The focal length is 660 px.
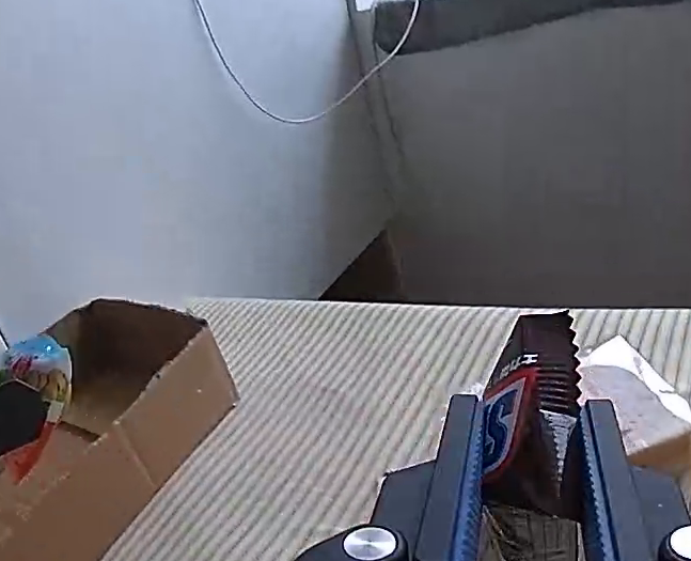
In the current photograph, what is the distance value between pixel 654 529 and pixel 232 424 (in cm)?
38.7

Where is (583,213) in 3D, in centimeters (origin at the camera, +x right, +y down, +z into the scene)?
(31.0, -8.9, 82.0)

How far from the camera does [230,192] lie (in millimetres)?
704

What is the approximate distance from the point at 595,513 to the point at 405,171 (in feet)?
2.903

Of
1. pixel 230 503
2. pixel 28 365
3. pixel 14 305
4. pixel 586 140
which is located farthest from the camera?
pixel 586 140

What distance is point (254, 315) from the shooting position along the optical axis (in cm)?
56.0

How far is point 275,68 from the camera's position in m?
0.748

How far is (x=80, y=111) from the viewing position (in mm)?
531

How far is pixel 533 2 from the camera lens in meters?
0.723

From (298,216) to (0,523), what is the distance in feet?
1.691

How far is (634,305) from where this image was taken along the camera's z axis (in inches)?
33.31

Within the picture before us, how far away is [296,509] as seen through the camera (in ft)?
1.163

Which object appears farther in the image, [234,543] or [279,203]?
[279,203]

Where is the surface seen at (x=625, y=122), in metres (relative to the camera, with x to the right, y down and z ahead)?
(0.335, -0.194, 0.732)

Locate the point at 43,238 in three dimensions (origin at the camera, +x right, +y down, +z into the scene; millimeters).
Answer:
(-257, -31, 511)

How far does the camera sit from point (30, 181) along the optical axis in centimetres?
49.5

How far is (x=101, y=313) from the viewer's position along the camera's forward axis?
0.521 meters

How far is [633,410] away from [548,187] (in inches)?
22.83

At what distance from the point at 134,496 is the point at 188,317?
5.06 inches

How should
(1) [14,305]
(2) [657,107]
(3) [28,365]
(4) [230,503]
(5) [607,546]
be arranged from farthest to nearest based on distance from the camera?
(2) [657,107]
(1) [14,305]
(4) [230,503]
(3) [28,365]
(5) [607,546]

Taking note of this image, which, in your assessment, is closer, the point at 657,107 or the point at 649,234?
the point at 657,107

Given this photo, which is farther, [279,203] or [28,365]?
[279,203]

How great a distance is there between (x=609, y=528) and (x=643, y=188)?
77.6 centimetres
